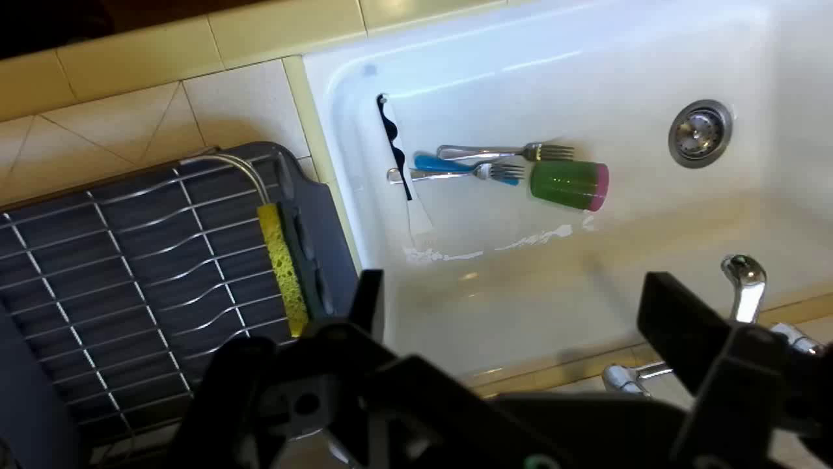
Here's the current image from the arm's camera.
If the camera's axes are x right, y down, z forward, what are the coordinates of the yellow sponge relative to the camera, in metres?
(-0.129, -0.022, 0.405)
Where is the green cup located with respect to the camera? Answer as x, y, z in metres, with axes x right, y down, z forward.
(0.196, -0.070, 0.631)
